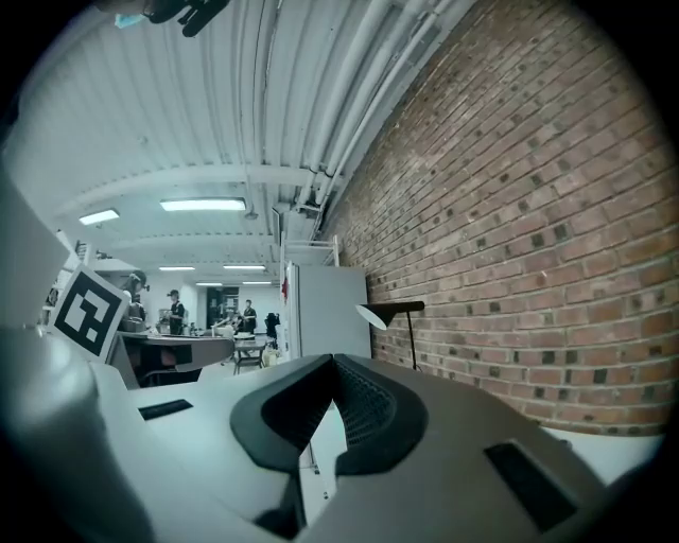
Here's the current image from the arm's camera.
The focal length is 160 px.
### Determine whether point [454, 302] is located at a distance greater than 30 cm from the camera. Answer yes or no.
yes

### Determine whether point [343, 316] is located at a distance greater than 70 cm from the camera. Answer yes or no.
yes

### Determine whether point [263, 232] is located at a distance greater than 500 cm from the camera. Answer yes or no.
no

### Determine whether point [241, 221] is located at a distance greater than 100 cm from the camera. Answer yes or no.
yes

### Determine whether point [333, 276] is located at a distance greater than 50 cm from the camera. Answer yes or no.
yes

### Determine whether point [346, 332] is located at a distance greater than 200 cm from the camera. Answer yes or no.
no

